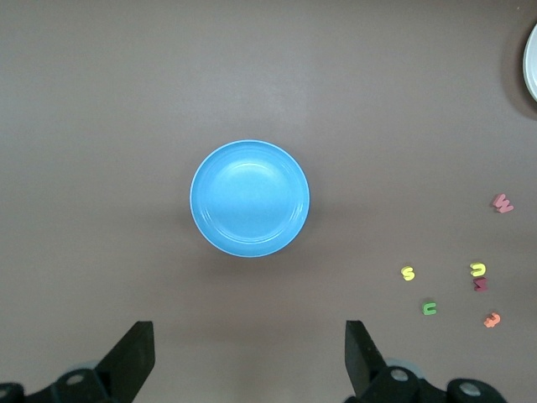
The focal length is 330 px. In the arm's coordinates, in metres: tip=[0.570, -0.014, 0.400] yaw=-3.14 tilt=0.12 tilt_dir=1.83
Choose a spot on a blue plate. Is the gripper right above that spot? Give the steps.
Blue plate: at (248, 191)
Where the gripper would land: (257, 193)
Gap right in the image ≈ -0.015 m
Gap up in the image ≈ 0.004 m
Image right, in the arm's axes = (cos(yaw), sin(yaw)) = (cos(-3.14), sin(-3.14)) = (-1.000, -0.002)
Image up, in the arm's axes = (-sin(yaw), cos(yaw)) = (0.002, -1.000)
Move = gap right · image right + gap up · image up = -0.015 · (-1.000, -0.002) + 0.004 · (0.002, -1.000) = (0.015, -0.004) m
New position = tip + move = (0.570, -0.014) + (0.015, -0.004) = (0.585, -0.018) m
Length of the move = √(0.015² + (-0.004)²) = 0.016 m
Lined up (within 0.02 m)? 0.016 < 0.02, so yes
